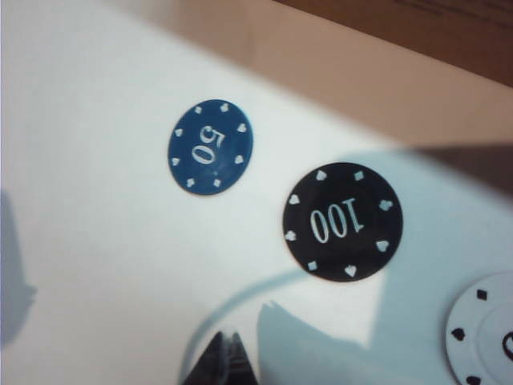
(1) how far from the black chip @ 342,216 are the gripper tips right now
Solution: 0.051 m from the fingertips.
(2) how far from the blue chip @ 211,143 are the gripper tips right now
Solution: 0.075 m from the fingertips.
